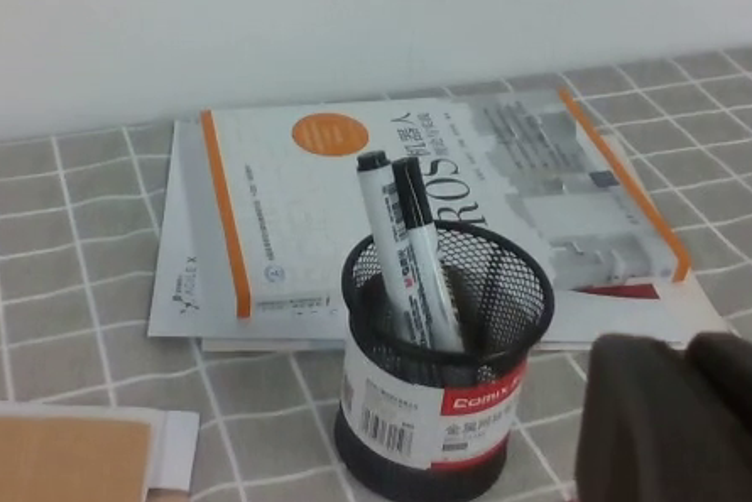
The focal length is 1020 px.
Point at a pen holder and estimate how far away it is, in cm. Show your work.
Pixel: (426, 416)
Opposite edges: (345, 359), (524, 368)
Apparent span = sqrt((524 - 345)^2 + (368 - 359)^2) = 179 px
Physical span: about 7.9 cm
Depth = focal length * physical span / apparent span = 1020 * 7.9 / 179 = 45.0 cm
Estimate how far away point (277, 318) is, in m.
0.565
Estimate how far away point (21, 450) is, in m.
0.479
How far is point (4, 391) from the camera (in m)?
0.528
